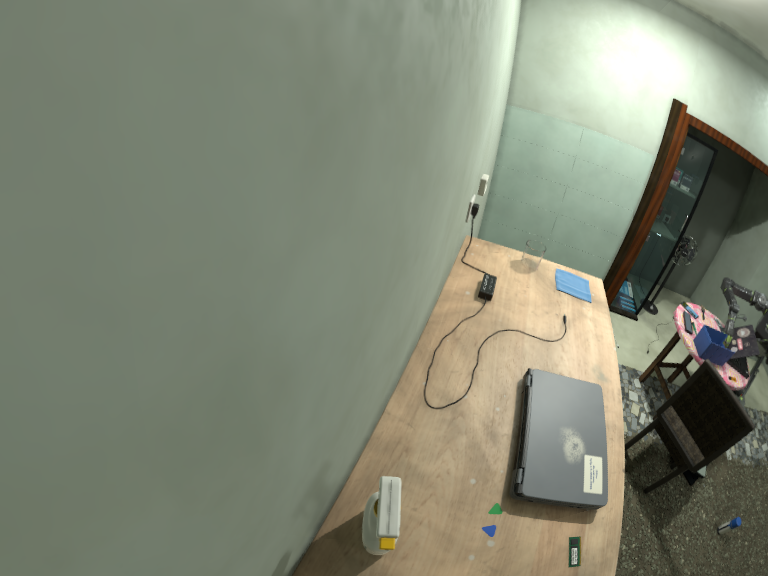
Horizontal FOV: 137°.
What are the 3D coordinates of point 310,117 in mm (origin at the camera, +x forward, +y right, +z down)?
(153, -39, -91)

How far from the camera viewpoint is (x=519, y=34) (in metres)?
1.48

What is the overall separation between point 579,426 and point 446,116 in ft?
2.29

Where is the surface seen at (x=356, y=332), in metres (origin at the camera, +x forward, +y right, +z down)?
(0.341, -0.029, 0.047)

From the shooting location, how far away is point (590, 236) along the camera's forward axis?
2064 millimetres

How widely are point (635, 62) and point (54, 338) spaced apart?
2.51m

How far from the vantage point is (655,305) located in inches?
94.49

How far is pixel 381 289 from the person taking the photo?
0.38m

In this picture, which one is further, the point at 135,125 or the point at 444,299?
the point at 444,299

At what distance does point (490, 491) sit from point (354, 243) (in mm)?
571

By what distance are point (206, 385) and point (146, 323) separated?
5.5 centimetres

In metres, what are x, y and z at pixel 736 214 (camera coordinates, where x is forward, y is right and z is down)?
(1.815, 3.649, -0.761)

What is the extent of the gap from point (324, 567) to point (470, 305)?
2.606 ft

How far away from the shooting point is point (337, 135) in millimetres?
184

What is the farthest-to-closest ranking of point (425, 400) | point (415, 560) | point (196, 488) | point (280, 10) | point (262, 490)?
1. point (425, 400)
2. point (415, 560)
3. point (262, 490)
4. point (196, 488)
5. point (280, 10)

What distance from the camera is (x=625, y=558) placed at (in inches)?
34.17

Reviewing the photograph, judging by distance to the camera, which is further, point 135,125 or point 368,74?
point 368,74

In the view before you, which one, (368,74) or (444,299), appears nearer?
(368,74)

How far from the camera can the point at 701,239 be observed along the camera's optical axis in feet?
7.18

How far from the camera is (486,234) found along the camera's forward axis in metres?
2.45

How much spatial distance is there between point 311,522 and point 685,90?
108.47 inches

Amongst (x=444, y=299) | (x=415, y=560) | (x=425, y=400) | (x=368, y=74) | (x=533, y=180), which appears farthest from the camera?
(x=533, y=180)

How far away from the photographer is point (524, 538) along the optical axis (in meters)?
0.45
